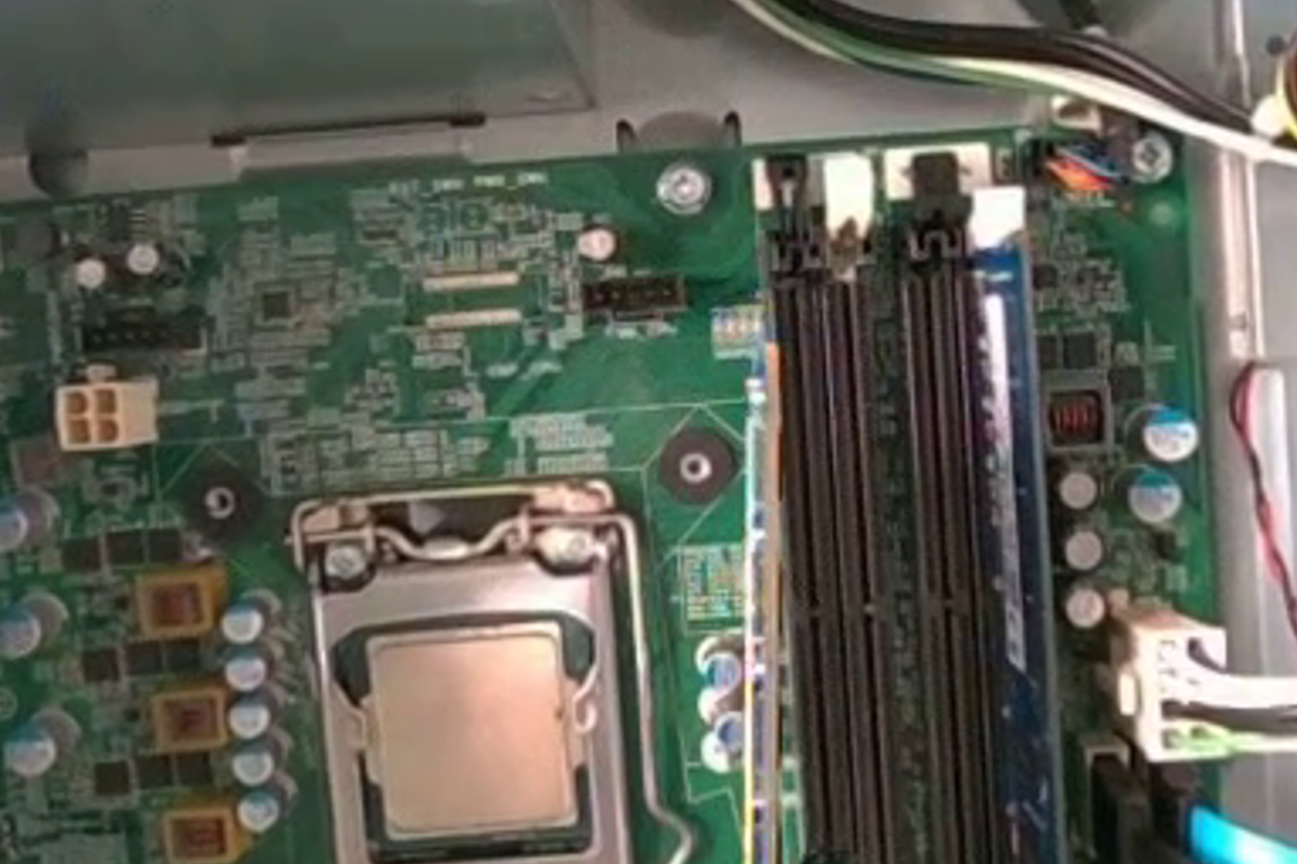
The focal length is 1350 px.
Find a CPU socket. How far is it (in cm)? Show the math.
Position in the image: (472, 689)
Opposite edges: (325, 726), (626, 700)
Apparent size = √((626 - 325)² + (726 - 700)²) = 302 px
Physical size ≈ 4.7 cm
Depth = focal length · physical size / apparent size = 1350 · 4.7 / 302 = 21.0 cm
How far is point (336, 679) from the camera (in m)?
0.21
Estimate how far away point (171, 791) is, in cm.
21.4
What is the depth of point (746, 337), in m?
0.21
